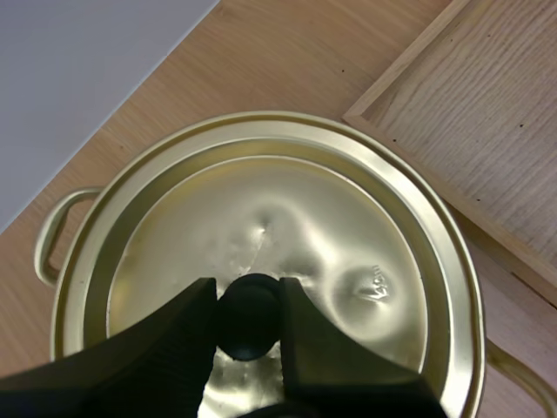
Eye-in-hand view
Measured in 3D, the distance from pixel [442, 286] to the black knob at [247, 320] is 77 millimetres.
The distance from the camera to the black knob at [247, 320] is 116 millimetres.
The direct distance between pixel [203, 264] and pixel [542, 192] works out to 190 millimetres.
